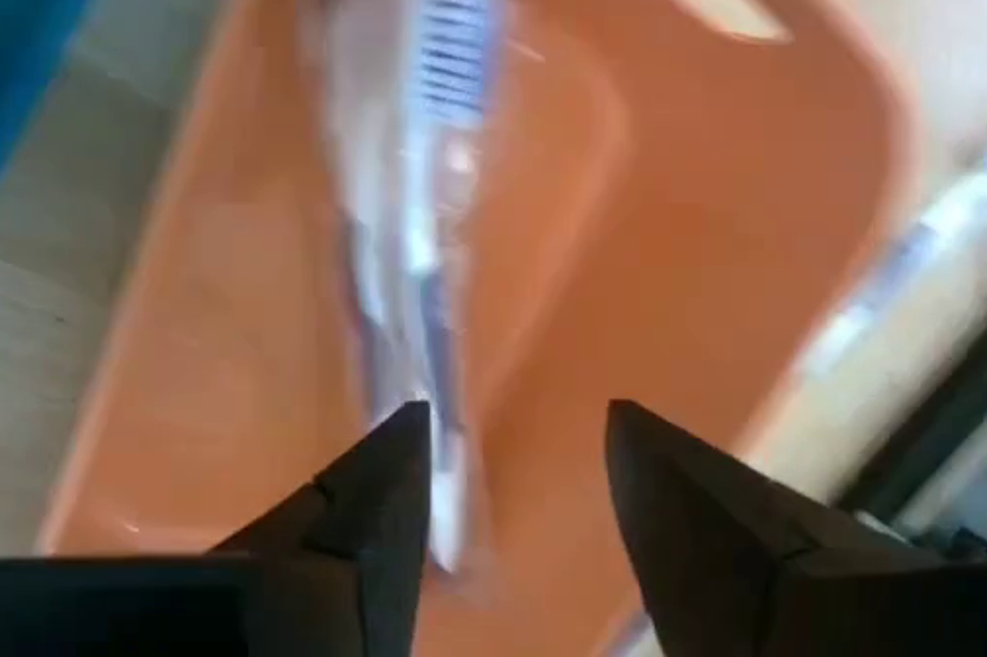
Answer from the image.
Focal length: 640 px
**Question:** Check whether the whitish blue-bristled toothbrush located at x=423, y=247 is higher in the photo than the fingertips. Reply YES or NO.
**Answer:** YES

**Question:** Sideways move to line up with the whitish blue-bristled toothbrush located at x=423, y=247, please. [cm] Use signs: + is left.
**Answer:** +1.7

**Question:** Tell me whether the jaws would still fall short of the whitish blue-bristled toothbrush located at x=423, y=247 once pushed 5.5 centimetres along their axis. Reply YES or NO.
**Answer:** NO

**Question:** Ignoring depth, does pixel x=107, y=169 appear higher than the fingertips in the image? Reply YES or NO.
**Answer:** YES

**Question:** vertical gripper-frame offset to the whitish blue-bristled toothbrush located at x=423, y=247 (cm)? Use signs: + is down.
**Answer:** -2.2

